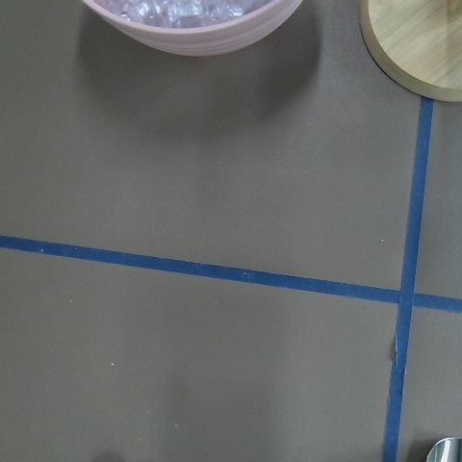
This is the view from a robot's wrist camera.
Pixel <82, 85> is 0.0 cm above the tabletop.
